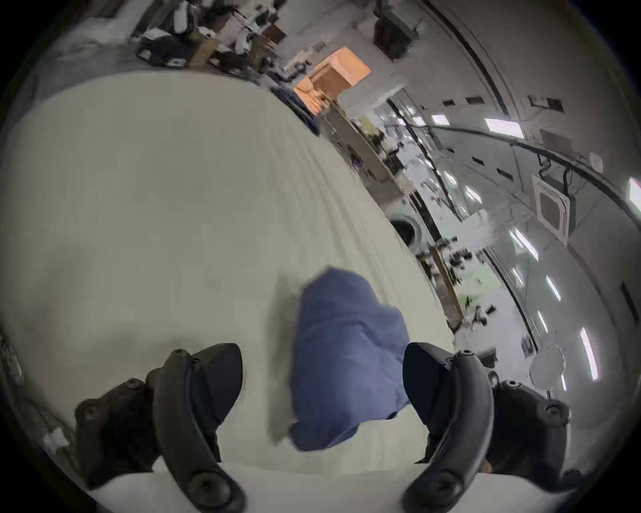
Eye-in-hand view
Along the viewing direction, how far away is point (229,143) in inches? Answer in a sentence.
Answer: Along the camera's viewing axis, point (229,143) is 8.1 inches out.
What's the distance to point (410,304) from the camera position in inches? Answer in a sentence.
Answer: The distance from the camera to point (410,304) comes out to 21.0 inches.
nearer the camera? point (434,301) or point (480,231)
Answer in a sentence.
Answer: In this photo, of point (434,301) and point (480,231), the one closer to the camera is point (434,301).
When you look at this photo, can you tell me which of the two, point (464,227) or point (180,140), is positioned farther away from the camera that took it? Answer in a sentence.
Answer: As for point (464,227) and point (180,140), the farther away is point (464,227).
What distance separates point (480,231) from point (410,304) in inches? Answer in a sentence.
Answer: A string stretched from point (480,231) to point (410,304) would measure 289.7 inches.
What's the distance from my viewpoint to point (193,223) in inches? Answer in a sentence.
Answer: The distance from the camera to point (193,223) comes out to 5.0 inches.
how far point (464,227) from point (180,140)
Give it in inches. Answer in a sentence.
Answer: The direct distance between point (464,227) and point (180,140) works out to 309.4 inches.
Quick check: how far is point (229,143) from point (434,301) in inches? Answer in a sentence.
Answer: The estimated distance from point (434,301) to point (229,143) is 48.1 inches.
